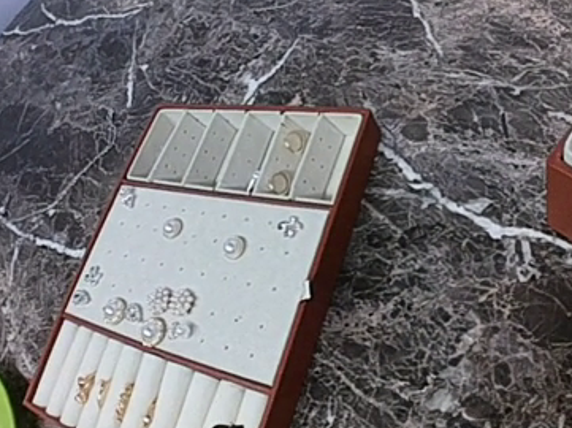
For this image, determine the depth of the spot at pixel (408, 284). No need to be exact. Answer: 0.25m
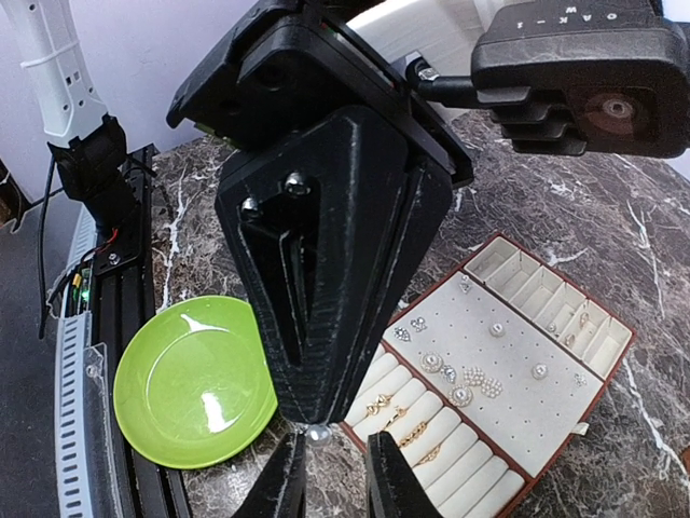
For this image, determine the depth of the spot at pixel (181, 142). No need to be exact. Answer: 0.59m
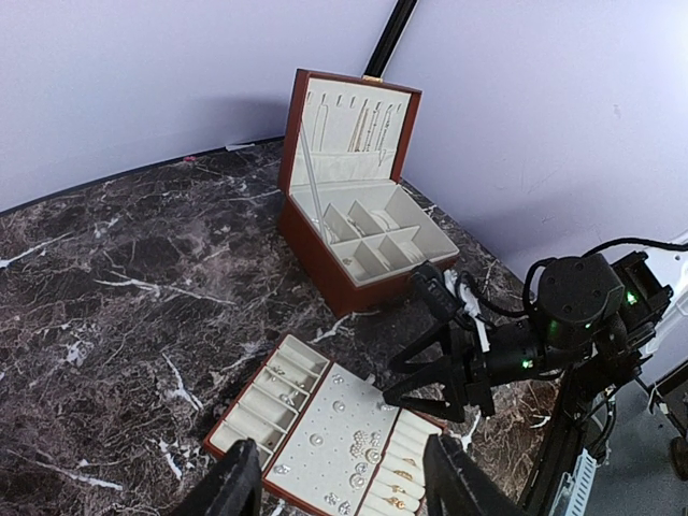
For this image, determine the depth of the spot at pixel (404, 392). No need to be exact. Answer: 0.33m
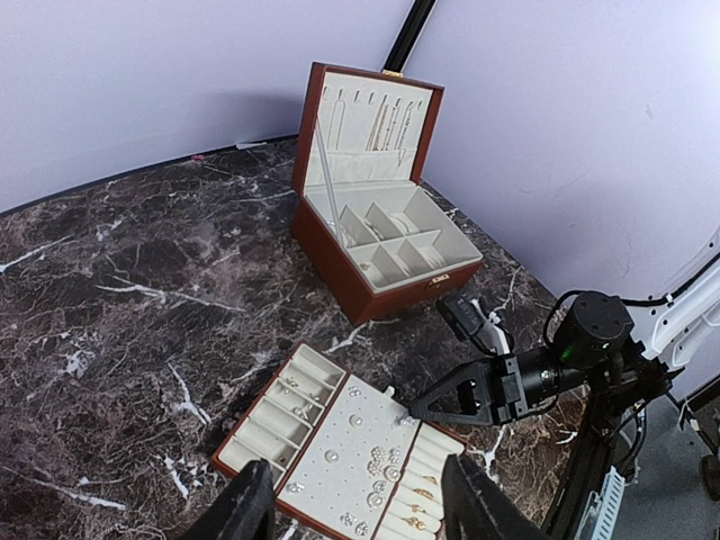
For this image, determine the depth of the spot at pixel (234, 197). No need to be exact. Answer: 0.53m
